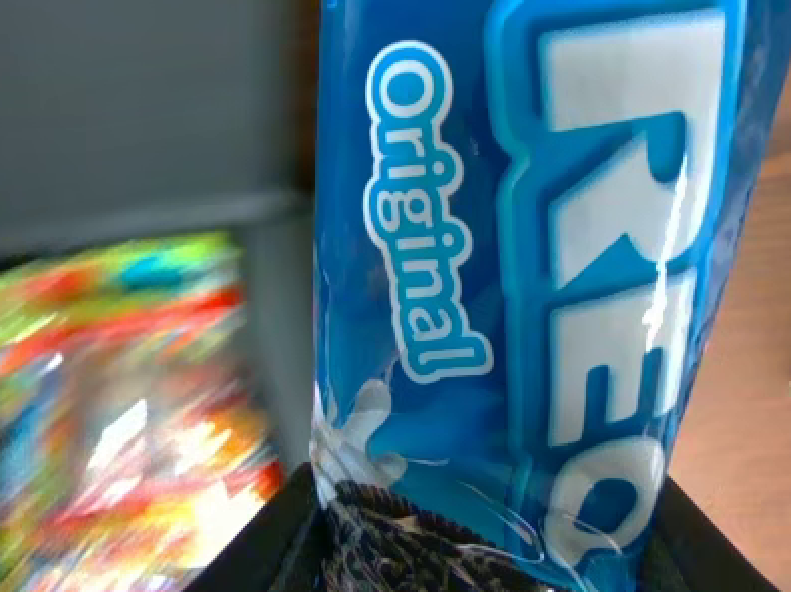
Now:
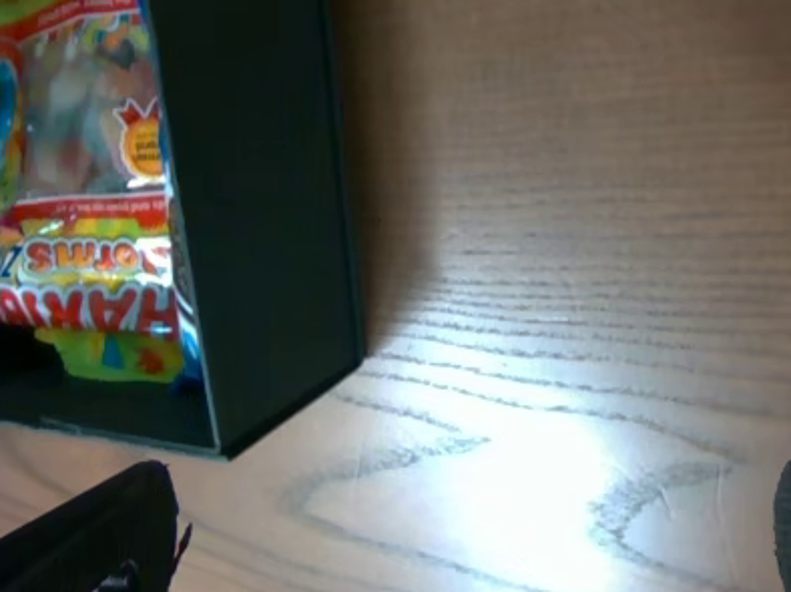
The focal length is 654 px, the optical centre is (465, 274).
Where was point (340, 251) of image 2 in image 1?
hidden
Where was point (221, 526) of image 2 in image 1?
out of view
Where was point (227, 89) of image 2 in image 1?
hidden
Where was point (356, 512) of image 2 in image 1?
out of view
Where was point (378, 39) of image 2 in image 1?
hidden
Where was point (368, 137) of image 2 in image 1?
hidden
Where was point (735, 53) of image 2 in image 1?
[737, 333]
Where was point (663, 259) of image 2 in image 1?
[696, 485]
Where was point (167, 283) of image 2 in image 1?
hidden
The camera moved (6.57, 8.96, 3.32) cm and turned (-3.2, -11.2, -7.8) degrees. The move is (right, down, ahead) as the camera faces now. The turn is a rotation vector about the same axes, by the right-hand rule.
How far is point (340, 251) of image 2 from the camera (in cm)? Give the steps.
Same point in image 1: hidden, so can't triangulate
Estimated depth ≈ 23.7 cm
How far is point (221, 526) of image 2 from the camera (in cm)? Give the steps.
Same point in image 1: out of view, so can't triangulate
Estimated depth ≈ 31.1 cm
